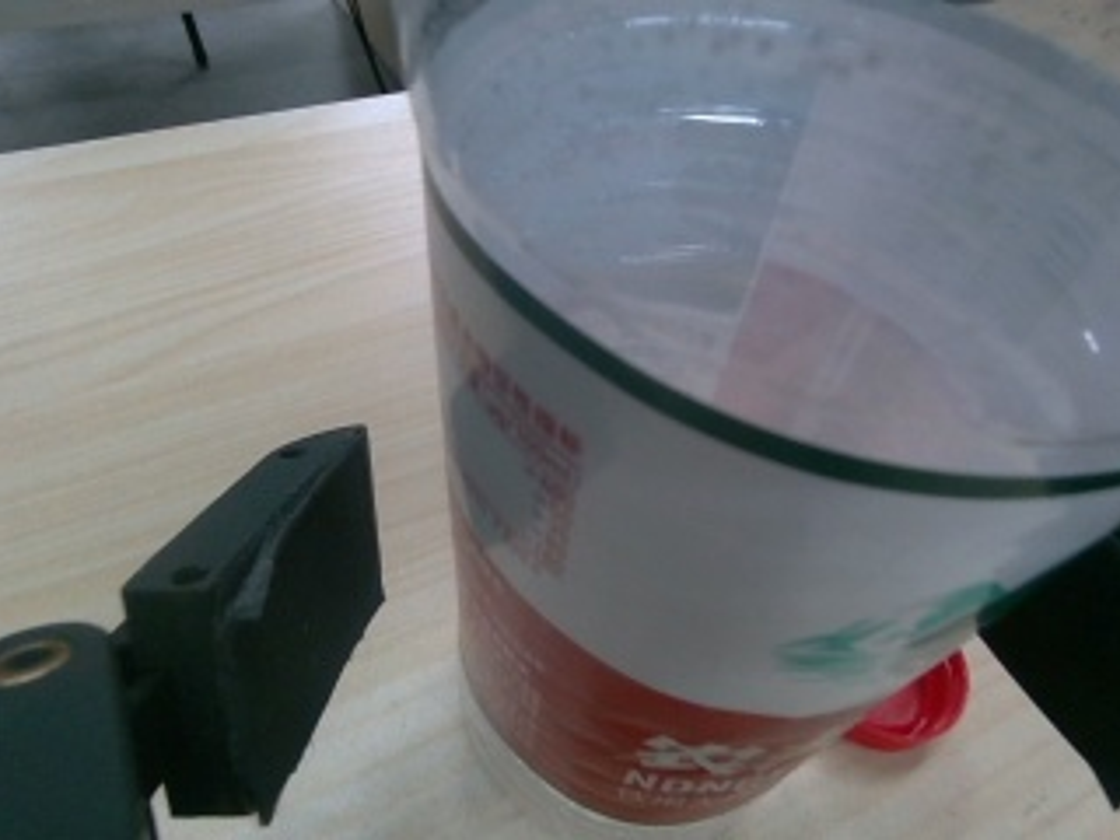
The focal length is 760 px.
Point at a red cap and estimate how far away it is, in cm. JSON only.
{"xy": [915, 715], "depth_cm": 15.4}
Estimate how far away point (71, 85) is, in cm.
142.8
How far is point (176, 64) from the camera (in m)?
1.509
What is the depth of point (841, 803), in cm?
14.6
